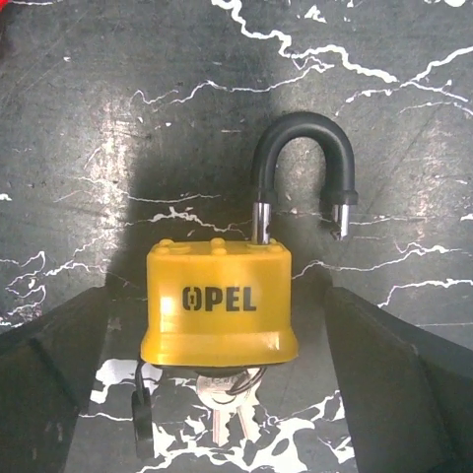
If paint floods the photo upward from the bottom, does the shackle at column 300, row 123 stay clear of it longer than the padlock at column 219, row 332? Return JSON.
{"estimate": "yes"}
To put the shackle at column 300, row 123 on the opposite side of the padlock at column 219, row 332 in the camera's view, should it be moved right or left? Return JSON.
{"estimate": "left"}
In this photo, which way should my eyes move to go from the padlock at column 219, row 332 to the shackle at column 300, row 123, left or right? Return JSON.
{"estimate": "right"}
